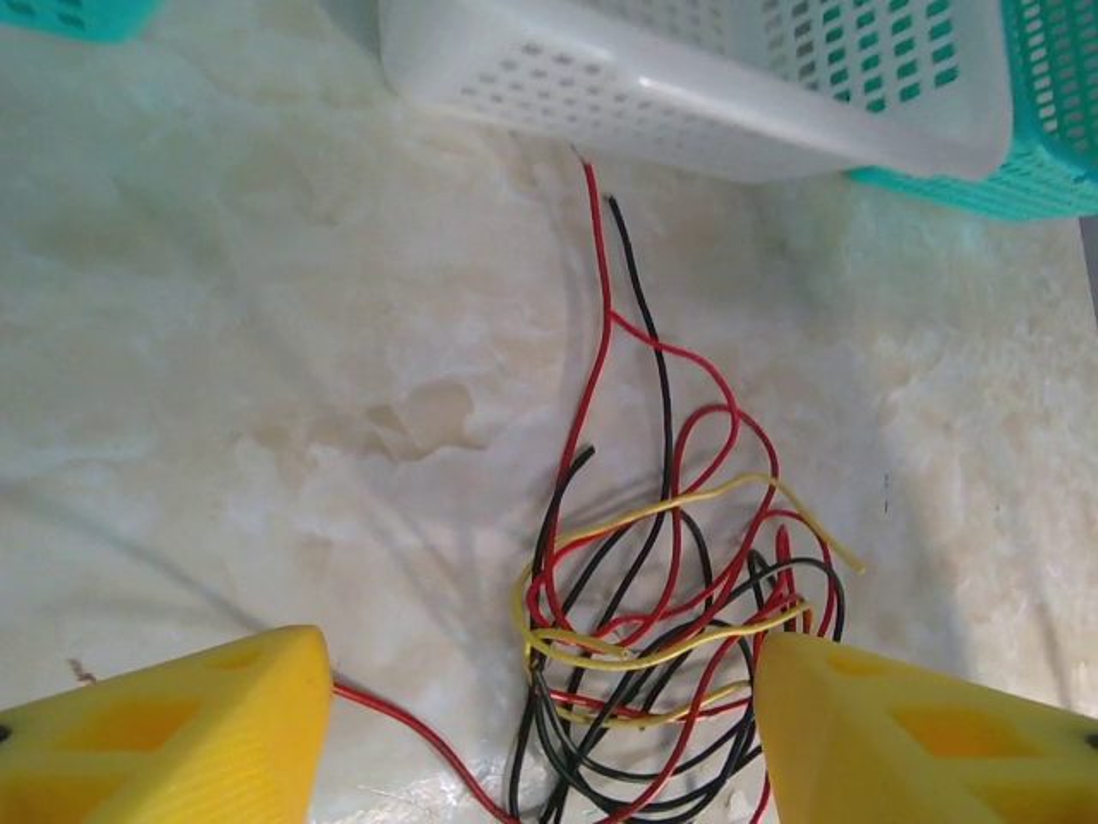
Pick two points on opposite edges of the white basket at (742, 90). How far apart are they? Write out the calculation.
Real size ≈ 24.1 cm
Edges: (397, 90), (1009, 90)
Size in pixels = 1009 − 397 = 612 px
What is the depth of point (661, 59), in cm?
17.0
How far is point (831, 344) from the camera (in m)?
0.362
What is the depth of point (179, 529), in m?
0.196
